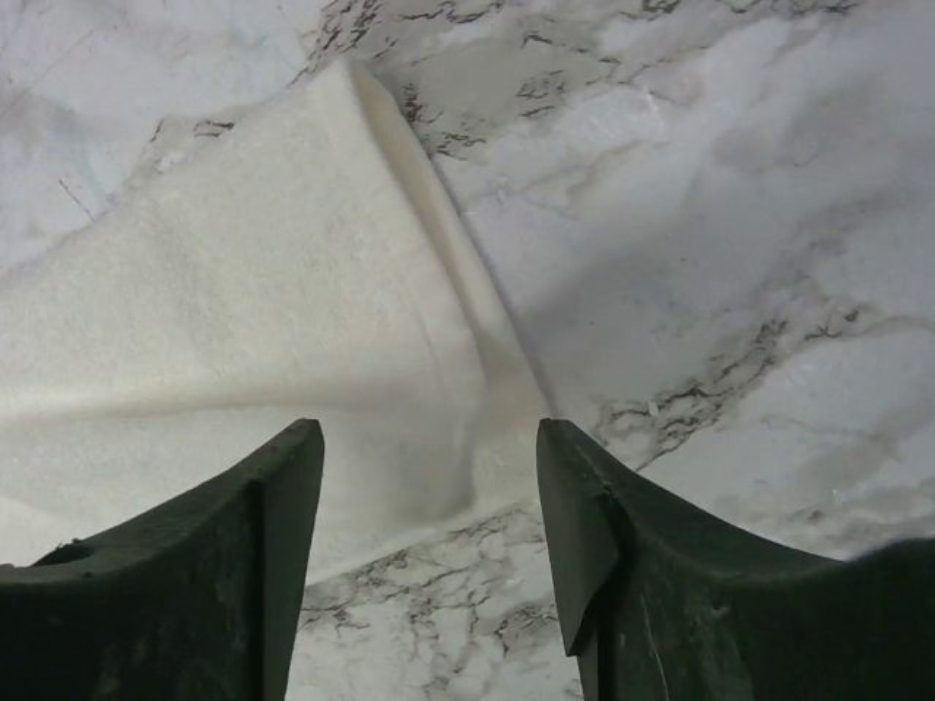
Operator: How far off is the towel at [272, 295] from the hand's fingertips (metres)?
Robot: It's 0.090m.
